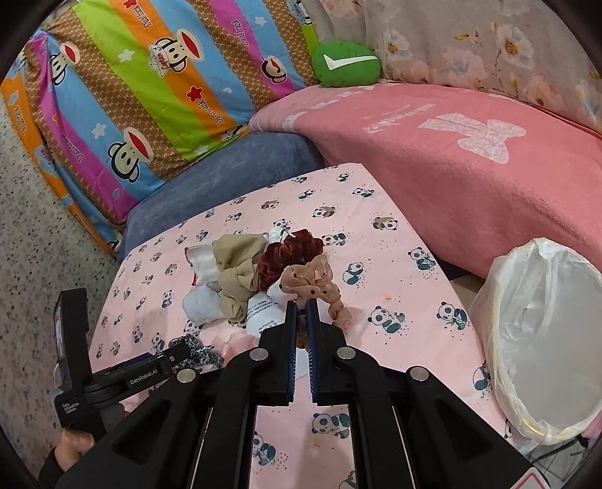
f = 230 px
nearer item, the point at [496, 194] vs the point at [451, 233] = The point at [496, 194]
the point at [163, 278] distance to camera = 38 centimeters
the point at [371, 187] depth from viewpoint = 37 centimeters
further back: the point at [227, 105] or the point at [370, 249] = The point at [227, 105]
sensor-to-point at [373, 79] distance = 88 centimeters
